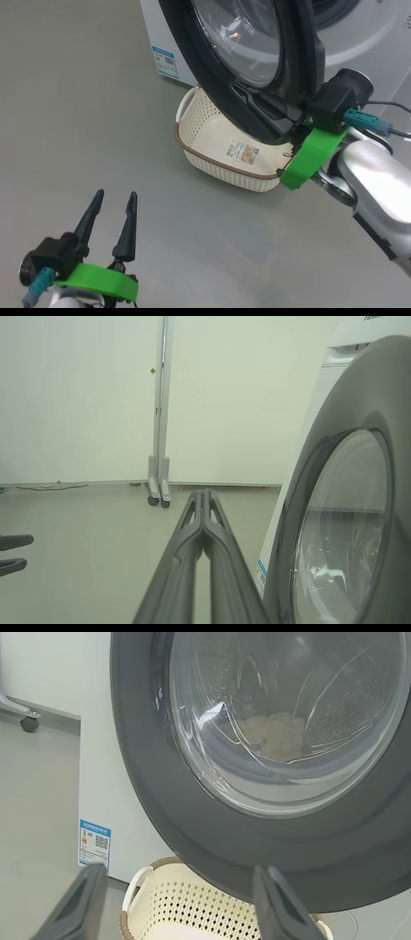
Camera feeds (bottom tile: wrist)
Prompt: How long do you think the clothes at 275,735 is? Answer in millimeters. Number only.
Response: 106

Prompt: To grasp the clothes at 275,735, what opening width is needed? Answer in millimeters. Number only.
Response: 58

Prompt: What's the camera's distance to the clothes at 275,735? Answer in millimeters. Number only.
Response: 560

